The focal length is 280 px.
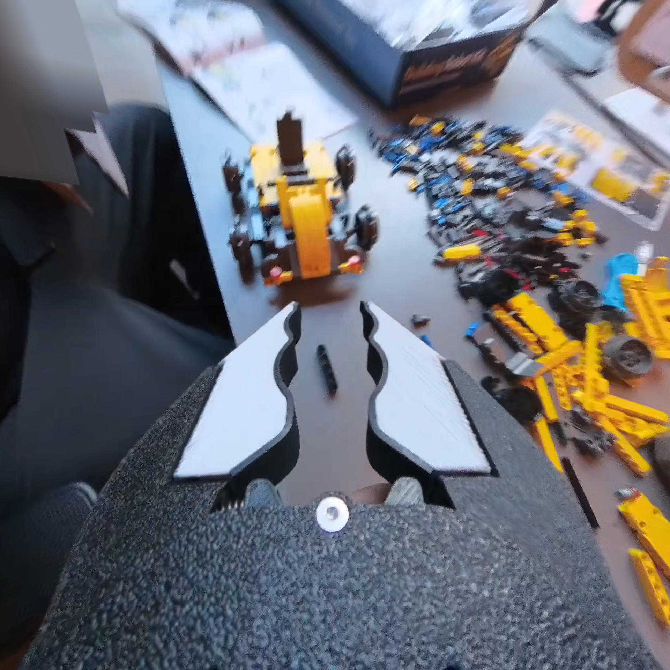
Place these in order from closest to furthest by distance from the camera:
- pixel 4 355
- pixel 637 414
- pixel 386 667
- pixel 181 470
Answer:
pixel 386 667, pixel 181 470, pixel 637 414, pixel 4 355

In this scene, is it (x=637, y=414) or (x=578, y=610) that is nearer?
(x=578, y=610)

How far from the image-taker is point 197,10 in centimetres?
37.6

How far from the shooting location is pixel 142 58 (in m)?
1.454

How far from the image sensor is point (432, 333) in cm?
25.0

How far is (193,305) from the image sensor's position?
43.7 centimetres

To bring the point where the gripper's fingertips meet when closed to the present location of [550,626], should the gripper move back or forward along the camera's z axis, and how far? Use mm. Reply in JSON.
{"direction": "back", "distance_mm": 113}

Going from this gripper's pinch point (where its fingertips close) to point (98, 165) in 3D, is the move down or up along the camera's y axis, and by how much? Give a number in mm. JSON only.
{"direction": "up", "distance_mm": 144}

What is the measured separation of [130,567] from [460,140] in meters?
0.451

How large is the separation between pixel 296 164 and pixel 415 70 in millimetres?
215

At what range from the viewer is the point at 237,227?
224 millimetres

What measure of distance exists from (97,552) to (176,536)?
15mm

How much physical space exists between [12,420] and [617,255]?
599 millimetres

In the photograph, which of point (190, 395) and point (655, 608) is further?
point (655, 608)

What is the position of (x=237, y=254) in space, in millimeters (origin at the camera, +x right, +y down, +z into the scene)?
(-79, -66, 229)

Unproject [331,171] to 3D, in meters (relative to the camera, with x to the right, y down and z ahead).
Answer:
(-0.003, -0.149, 0.256)

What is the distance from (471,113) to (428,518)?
50.3 centimetres

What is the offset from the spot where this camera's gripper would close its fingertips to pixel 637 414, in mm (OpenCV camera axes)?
(252, 80, 80)

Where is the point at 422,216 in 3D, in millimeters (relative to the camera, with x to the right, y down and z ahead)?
(94, -128, 303)

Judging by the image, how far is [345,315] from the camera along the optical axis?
9.79 inches

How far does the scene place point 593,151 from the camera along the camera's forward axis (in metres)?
0.379

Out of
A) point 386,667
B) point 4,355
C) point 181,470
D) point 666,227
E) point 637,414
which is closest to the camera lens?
point 386,667

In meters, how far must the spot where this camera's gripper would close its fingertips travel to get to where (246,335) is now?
0.108

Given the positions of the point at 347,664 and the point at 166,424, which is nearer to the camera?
the point at 347,664

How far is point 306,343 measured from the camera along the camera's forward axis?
0.771 ft

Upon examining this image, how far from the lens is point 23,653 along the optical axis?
192 mm

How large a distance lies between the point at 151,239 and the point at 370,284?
0.322m
